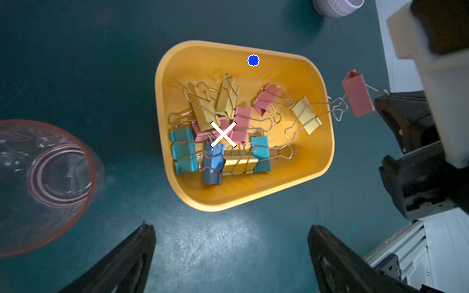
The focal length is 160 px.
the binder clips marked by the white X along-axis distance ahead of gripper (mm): 125
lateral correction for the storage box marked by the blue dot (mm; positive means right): 29
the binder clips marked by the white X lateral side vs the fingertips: left
